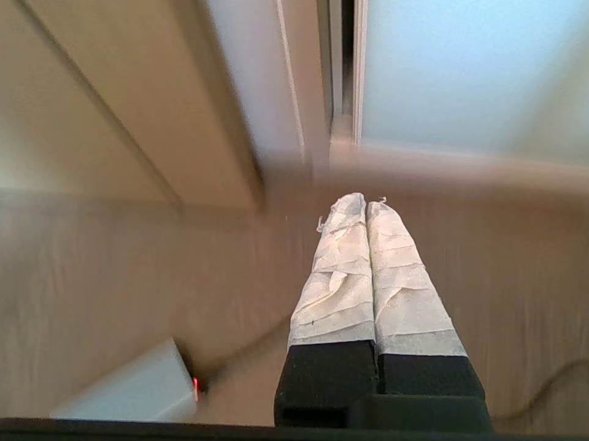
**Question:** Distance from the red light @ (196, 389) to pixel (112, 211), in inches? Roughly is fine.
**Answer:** Estimated: 17in.

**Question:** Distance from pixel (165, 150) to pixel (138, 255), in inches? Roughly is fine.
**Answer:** Estimated: 11in.

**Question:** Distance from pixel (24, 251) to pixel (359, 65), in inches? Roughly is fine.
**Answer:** Estimated: 31in.

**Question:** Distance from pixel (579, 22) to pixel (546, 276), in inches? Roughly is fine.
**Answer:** Estimated: 17in.

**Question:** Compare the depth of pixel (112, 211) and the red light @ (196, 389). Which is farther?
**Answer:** Pixel (112, 211) sits farther back.

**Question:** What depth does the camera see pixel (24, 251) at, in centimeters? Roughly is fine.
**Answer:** Looks like 87cm.

